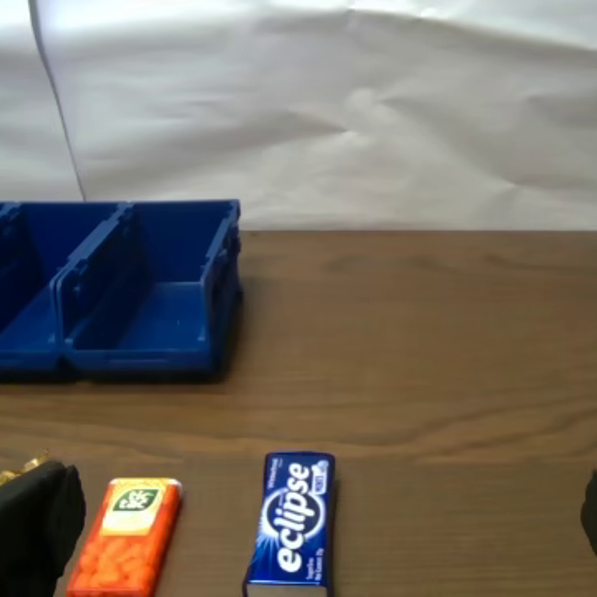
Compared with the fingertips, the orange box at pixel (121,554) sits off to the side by 0.104 m to the left.
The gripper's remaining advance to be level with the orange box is 0.093 m.
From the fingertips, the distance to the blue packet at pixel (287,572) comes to 0.166 m.
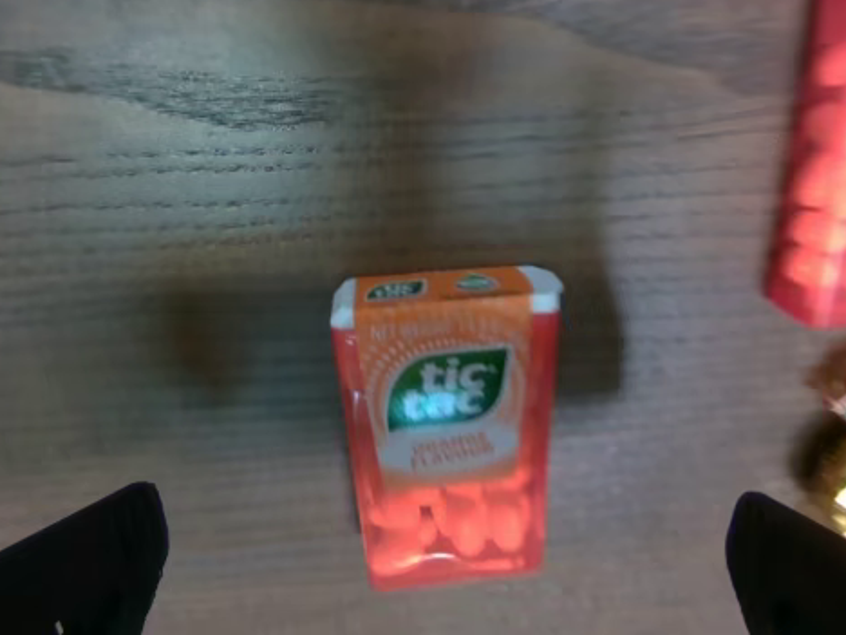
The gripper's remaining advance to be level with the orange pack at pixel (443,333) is 0.016 m.
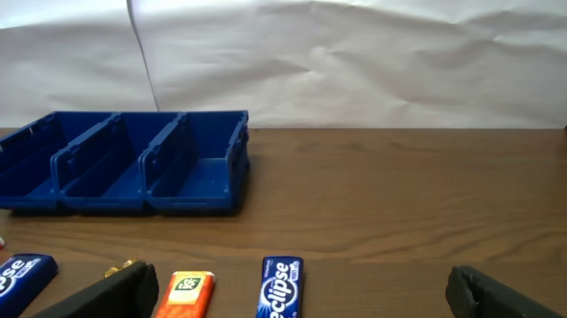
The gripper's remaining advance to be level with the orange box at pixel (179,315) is 0.093 m.
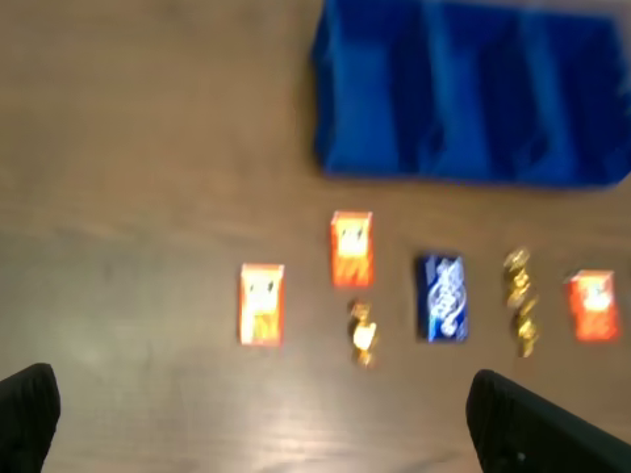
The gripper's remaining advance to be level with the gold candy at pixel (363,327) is 0.236 m.
